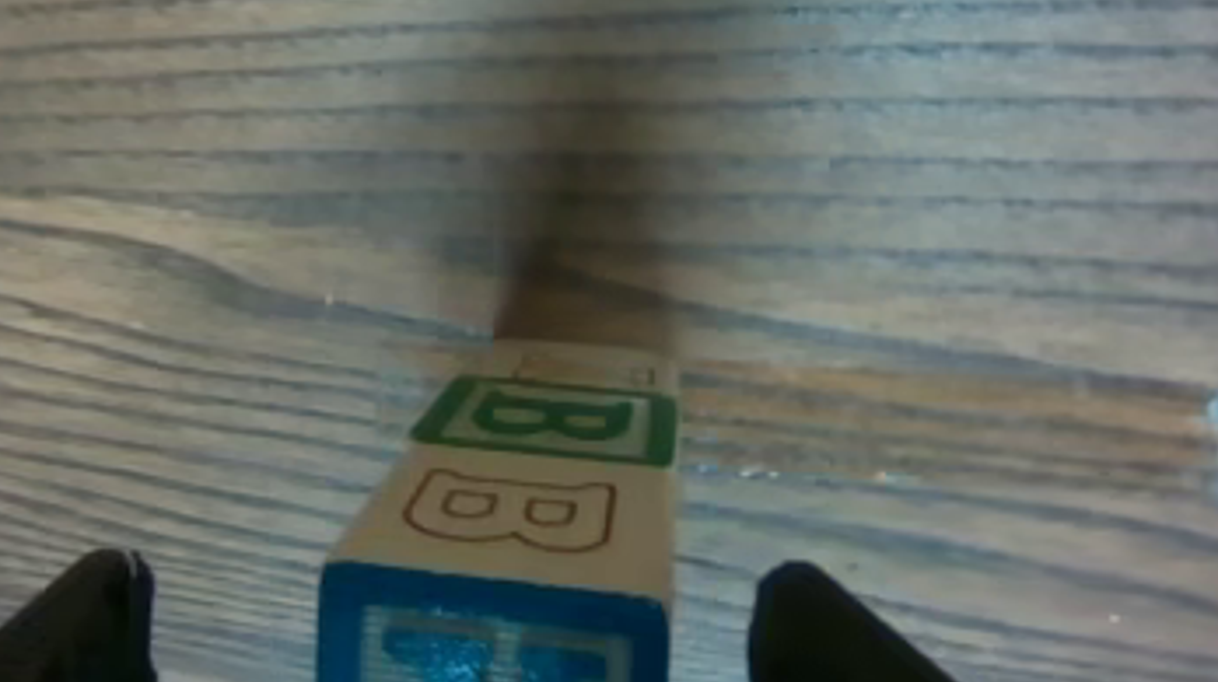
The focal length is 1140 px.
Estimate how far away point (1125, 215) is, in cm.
16.5
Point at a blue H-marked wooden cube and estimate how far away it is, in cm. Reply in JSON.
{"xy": [498, 578], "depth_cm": 9.2}
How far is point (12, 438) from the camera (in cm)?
20.1
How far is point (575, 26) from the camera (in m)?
0.176
